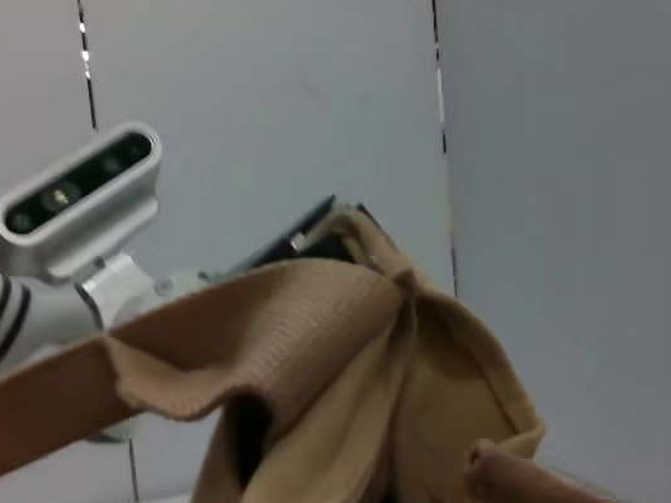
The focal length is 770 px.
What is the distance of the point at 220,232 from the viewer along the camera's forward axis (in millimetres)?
825

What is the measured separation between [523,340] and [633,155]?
26.1cm

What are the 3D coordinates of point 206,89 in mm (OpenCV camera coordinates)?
(-135, -170, 802)

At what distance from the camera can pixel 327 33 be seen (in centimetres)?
84.3

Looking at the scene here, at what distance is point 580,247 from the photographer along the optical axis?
71.8cm

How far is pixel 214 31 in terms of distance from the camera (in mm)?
799

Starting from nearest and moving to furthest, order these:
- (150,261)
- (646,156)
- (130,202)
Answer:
1. (130,202)
2. (646,156)
3. (150,261)

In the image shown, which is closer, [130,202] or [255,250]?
[130,202]

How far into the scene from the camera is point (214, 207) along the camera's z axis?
0.820 meters

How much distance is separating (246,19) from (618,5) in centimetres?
37.3

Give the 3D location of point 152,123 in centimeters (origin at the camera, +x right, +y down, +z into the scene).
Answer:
(-18.7, -13.1, 78.6)

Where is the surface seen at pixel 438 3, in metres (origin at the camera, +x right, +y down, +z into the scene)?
(0.117, -0.284, 0.875)

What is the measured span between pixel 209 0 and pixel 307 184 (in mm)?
218

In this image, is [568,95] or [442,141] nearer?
[568,95]

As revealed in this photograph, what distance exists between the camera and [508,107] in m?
0.788

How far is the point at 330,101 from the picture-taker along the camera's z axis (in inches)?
33.56

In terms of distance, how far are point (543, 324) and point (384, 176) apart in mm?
245

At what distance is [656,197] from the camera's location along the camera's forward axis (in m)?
0.624

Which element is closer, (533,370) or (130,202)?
(130,202)

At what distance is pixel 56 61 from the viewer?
0.749m

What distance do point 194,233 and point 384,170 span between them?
23.1 cm

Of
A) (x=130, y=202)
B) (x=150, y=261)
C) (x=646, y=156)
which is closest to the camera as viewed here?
(x=130, y=202)

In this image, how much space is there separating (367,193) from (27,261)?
57.8cm
